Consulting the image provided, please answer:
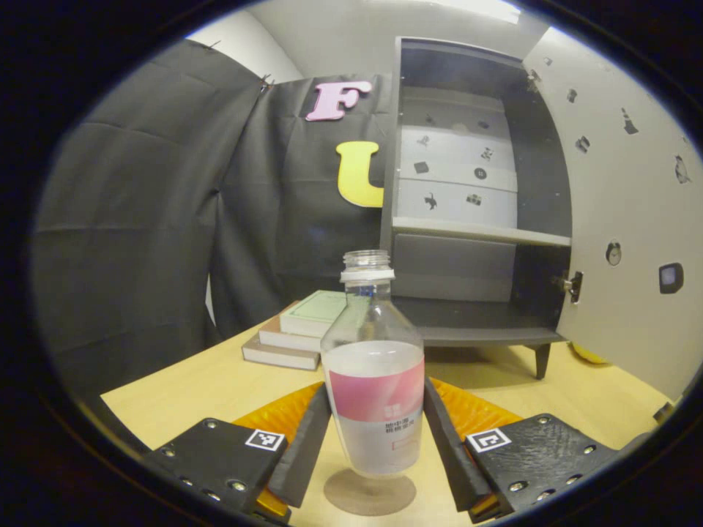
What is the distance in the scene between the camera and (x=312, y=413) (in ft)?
0.319

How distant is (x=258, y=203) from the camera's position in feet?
2.968

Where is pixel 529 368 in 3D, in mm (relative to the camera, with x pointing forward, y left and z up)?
(367, -397, -276)

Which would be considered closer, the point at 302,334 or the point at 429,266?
the point at 302,334

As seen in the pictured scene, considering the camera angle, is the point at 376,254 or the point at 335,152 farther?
the point at 335,152

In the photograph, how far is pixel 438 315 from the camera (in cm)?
44.6

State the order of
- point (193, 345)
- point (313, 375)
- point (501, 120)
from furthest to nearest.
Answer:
point (193, 345), point (501, 120), point (313, 375)

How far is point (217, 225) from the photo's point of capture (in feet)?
3.019

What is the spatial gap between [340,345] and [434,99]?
0.889m

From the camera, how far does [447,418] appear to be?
0.083 metres

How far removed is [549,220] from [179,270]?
1.211m

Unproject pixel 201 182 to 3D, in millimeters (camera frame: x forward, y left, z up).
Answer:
(803, 661, 392)

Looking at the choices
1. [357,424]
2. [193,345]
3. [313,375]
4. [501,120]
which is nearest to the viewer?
[357,424]

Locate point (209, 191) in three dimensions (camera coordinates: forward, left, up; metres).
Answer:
(0.858, 0.643, 0.360)

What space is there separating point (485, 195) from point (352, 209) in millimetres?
479

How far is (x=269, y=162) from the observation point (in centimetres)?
89.3

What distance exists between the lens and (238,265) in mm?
953

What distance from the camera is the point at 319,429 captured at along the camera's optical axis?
97 mm

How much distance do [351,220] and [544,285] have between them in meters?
0.680

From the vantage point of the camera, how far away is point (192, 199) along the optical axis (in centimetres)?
78.3

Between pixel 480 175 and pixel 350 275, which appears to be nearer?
pixel 350 275

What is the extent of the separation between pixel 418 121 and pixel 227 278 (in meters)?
1.047

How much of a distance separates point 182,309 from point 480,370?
1043 mm
